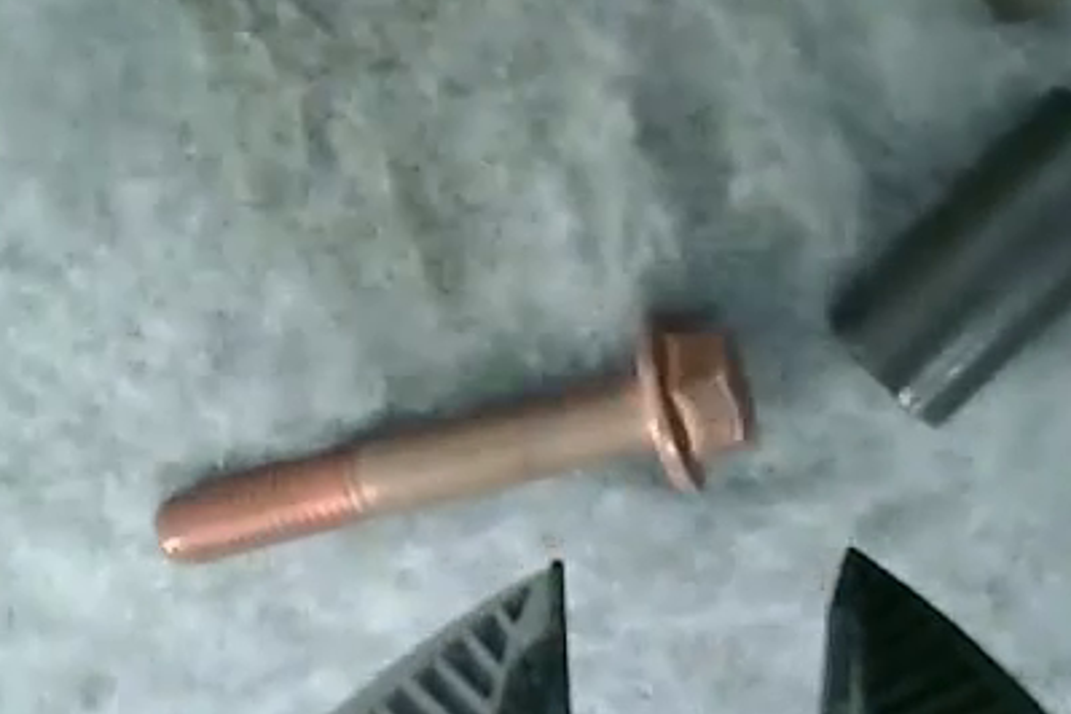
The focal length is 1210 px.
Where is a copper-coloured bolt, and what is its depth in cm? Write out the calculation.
Location: (680, 409)
Endpoints: (260, 467), (746, 397)
Size in the image = sqrt((746 - 260)^2 + (467 - 397)^2) = 491 px
Real size: about 6.2 cm
Depth = focal length * real size / size in the image = 1210 * 6.2 / 491 = 15.3 cm
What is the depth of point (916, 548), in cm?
16.0
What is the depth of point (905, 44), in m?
0.13
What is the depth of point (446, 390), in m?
0.15
